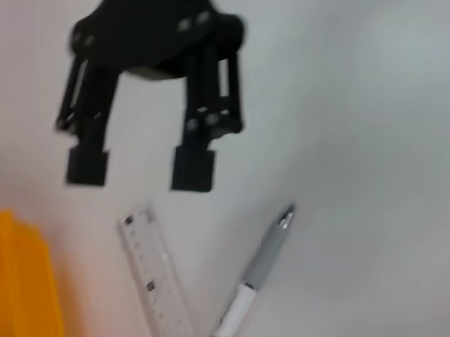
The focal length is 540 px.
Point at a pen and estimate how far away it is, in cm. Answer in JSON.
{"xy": [263, 268], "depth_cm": 32.1}
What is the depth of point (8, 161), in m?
0.43
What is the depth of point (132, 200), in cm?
37.8
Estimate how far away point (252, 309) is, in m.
0.32
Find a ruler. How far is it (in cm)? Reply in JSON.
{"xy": [155, 275], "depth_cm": 35.2}
